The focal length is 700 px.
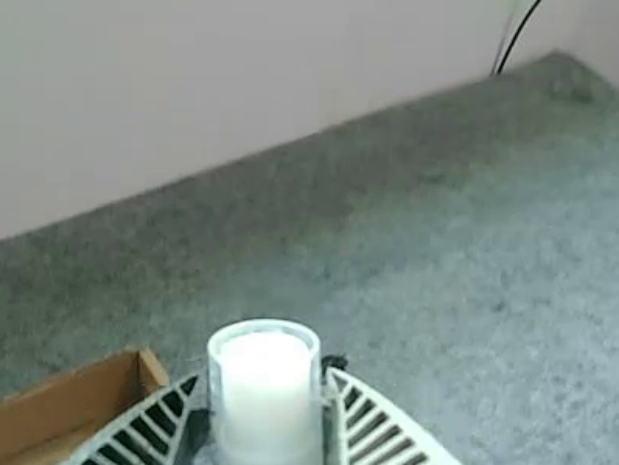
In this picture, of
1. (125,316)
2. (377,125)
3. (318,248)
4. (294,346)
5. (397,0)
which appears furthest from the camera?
(377,125)

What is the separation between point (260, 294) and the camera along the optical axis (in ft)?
1.450

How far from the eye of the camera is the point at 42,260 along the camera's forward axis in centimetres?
45.0

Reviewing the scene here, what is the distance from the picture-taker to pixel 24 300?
0.422 m

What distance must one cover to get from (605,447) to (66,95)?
369 millimetres

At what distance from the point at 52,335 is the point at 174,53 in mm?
200

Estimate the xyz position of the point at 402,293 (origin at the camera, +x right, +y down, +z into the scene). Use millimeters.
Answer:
(59, 39, 454)

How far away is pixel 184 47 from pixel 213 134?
0.251 feet

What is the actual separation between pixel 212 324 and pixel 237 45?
0.655ft

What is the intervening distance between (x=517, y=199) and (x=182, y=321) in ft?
0.888

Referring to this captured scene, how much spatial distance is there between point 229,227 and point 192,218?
1.12 inches

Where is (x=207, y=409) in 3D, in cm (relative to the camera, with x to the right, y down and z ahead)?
(-1.8, 3.2, 12.3)

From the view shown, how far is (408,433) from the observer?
11.1 cm

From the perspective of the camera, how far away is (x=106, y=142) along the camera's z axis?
1.549 ft

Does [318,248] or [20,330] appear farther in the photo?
[318,248]

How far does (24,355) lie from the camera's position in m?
0.389

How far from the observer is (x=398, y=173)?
0.557 metres

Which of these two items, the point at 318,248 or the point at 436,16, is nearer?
the point at 318,248

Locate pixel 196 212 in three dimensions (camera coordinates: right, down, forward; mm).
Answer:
(-81, -15, 502)

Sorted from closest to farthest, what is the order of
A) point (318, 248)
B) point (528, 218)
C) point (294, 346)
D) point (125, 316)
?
point (294, 346), point (125, 316), point (318, 248), point (528, 218)

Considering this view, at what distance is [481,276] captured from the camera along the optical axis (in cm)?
47.3

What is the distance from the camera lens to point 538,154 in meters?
0.592
